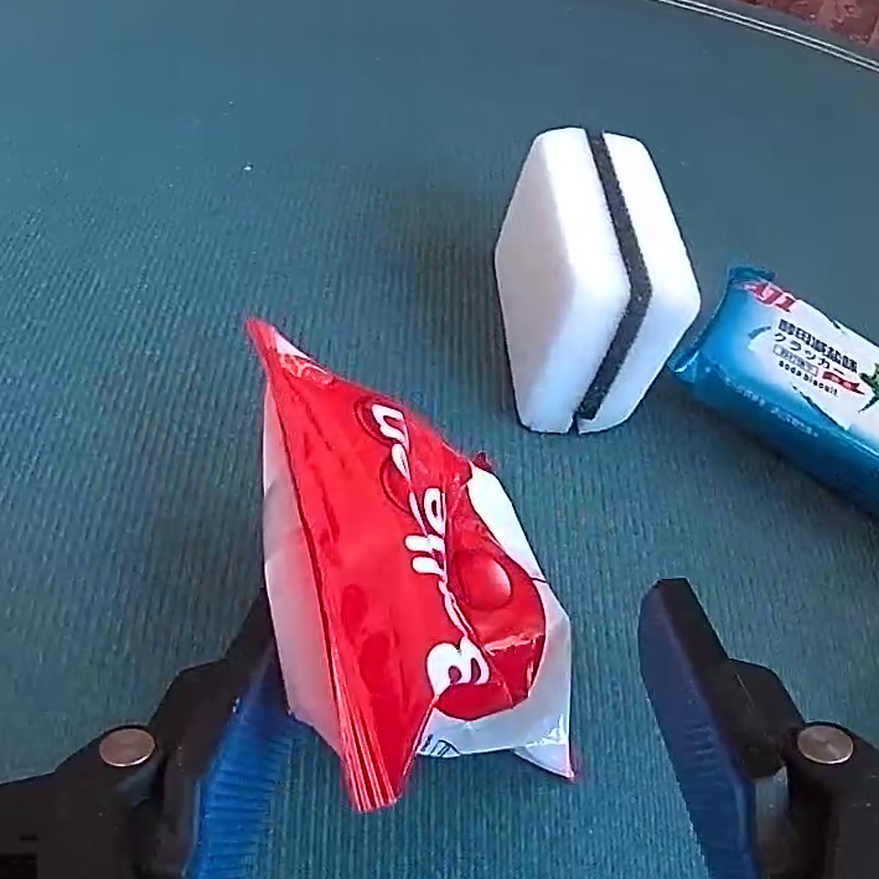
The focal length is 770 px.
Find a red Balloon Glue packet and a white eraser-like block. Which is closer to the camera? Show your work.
Red Balloon Glue packet: at (424, 631), depth: about 9.7 cm
White eraser-like block: at (596, 284), depth: about 14.3 cm
Comparison: 9.7 < 14.3
Closer: red Balloon Glue packet
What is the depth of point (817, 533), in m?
0.173
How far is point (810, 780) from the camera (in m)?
0.070
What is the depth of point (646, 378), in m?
0.163
